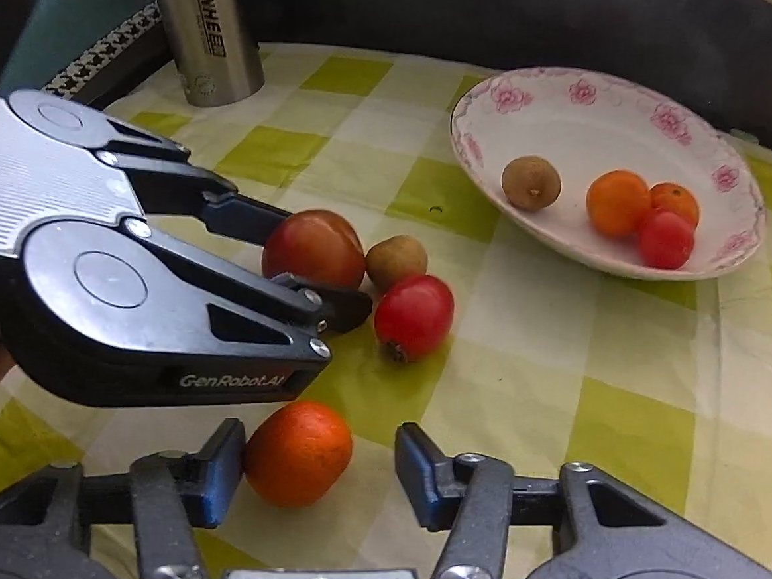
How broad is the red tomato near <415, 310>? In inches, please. 1.3 inches
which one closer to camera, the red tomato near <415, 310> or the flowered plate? the red tomato
